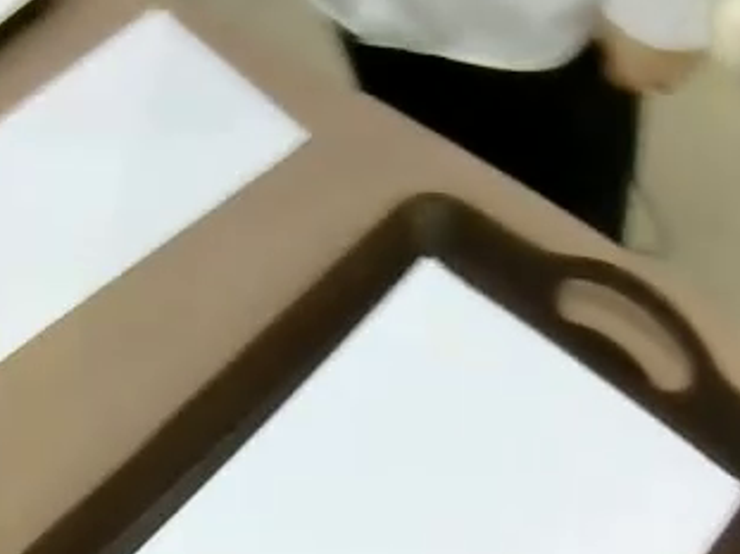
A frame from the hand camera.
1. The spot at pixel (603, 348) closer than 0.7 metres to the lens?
yes
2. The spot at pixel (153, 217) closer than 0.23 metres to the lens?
no
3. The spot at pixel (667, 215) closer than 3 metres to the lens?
yes
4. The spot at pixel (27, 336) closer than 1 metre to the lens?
yes
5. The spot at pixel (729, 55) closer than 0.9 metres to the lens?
no
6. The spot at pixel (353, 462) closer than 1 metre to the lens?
yes
